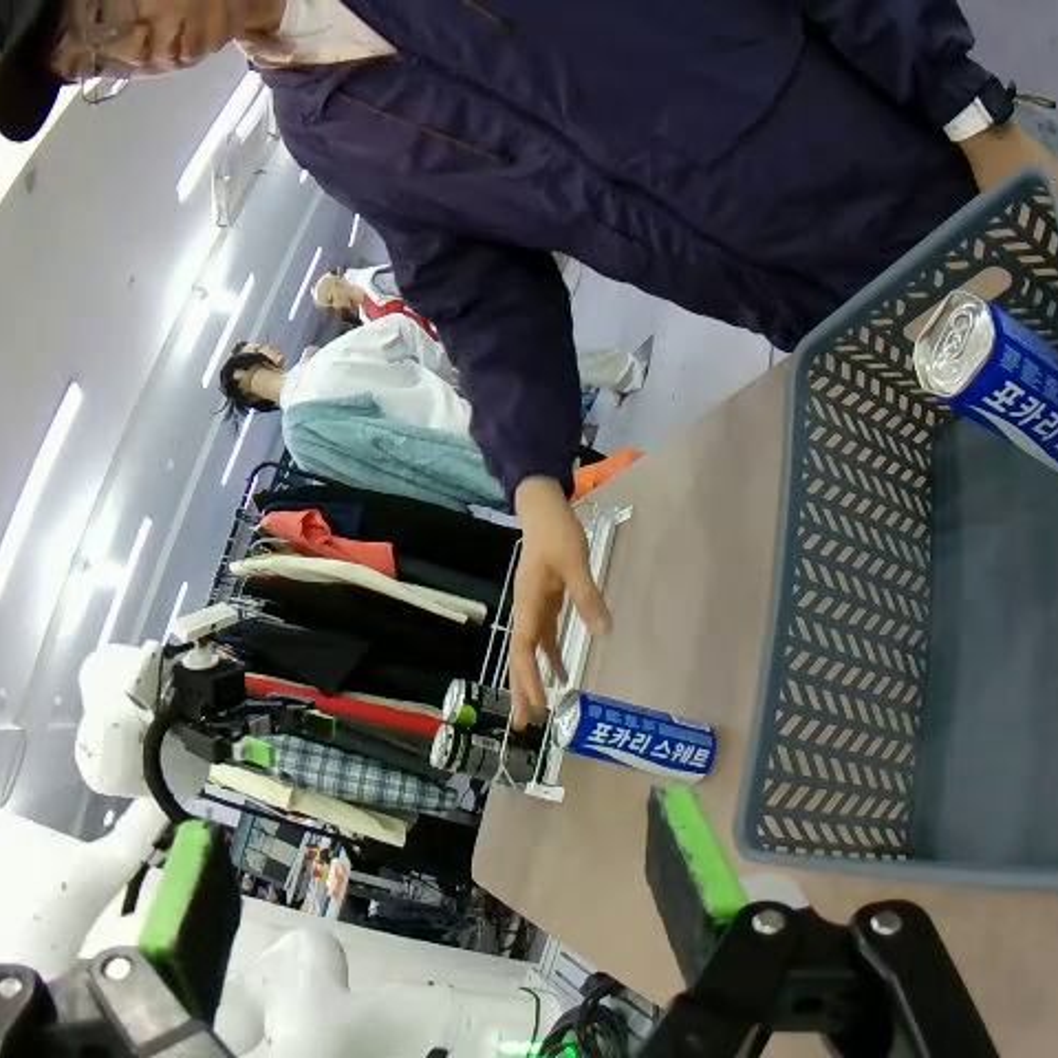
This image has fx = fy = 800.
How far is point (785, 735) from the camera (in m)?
0.386
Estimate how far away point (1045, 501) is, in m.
0.363
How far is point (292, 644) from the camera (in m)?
1.835
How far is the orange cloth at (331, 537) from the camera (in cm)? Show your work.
Actual size: about 34.0 cm
Opposite edges: (263, 519), (393, 554)
Apparent size = sqrt((393 - 263)^2 + (554 - 519)^2) = 135 px
Distance = focal length * actual size / apparent size = 800 * 34.0 / 135 = 201.5 cm
